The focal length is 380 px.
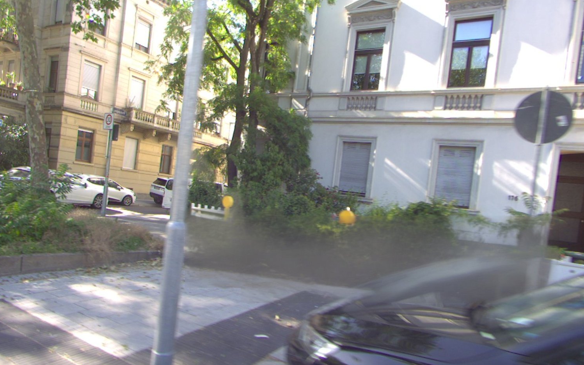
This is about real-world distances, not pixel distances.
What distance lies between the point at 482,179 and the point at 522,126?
7.40m

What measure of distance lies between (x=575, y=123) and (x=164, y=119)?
83.5 ft

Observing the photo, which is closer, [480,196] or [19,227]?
[19,227]

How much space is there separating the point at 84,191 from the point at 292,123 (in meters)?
10.1

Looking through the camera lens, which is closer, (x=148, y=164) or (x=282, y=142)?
(x=282, y=142)

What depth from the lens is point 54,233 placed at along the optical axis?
6070 mm

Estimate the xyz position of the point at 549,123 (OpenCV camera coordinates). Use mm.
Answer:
(2966, -643, 4596)

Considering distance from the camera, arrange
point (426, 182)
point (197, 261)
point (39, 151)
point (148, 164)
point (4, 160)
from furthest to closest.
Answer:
point (148, 164) → point (4, 160) → point (426, 182) → point (39, 151) → point (197, 261)

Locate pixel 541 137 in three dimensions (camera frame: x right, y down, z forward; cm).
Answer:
(289, -50, 463)

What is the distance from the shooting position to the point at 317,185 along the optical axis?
12.0 meters

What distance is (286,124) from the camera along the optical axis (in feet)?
40.0

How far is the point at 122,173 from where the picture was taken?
83.3ft

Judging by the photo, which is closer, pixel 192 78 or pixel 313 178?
pixel 192 78

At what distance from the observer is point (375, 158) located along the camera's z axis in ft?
42.9

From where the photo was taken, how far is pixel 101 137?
79.7ft

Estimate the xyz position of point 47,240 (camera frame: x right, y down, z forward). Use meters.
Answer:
(-3.85, 0.88, 5.87)

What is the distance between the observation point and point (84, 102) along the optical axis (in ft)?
76.6

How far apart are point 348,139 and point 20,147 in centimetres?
1799

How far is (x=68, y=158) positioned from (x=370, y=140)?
18.6m

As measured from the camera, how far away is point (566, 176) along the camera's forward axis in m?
12.9

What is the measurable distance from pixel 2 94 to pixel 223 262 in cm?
2340

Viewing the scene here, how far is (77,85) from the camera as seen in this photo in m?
22.9

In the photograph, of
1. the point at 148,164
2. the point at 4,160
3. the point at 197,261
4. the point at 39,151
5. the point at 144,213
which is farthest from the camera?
the point at 148,164
